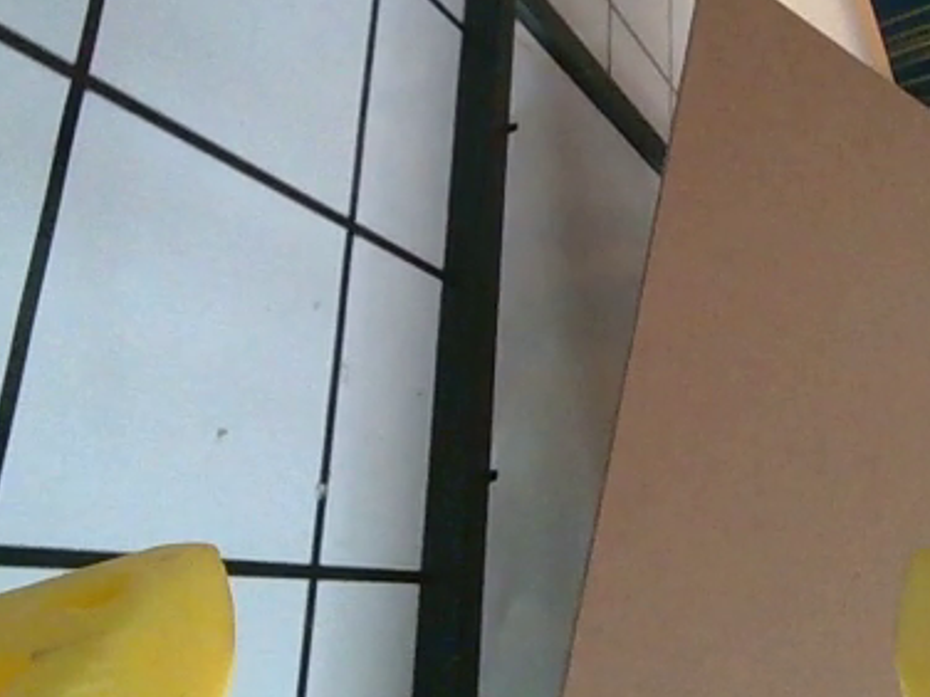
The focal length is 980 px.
(1) If we only count the gripper's forward direction, how far is the brown board @ (881,369) from the fingertips? Answer in a sentence.
Solution: The remaining forward travel before the fingers are even with the brown board @ (881,369) is 9.3 inches.
(2) Which way to the brown board @ (881,369) from the tool tip, left or right? Answer in a sentence.
Solution: To line up with the brown board @ (881,369), the gripper must shift right.
